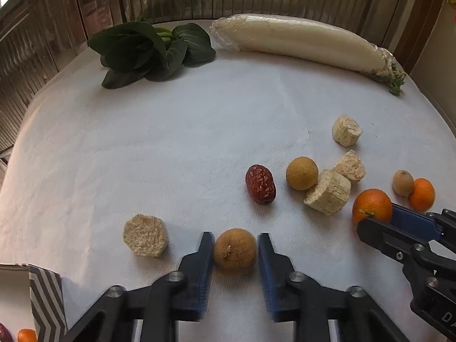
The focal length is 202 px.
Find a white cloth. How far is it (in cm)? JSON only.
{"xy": [172, 142], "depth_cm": 16.3}
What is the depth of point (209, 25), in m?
0.30
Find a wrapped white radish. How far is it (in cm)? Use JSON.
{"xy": [303, 40], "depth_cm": 21.1}
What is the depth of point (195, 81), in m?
0.20
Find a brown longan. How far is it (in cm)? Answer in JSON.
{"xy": [235, 251], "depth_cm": 10.3}
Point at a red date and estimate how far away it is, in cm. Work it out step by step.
Position in the image: (261, 184)
Opposite edges: (254, 164), (266, 204)
Span in pixels = √((266 - 254)² + (204 - 164)²) = 42 px
True span ≈ 2.9 cm
Depth = focal length · true span / span in pixels = 202 · 2.9 / 42 = 13.9 cm
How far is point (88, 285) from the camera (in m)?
0.10
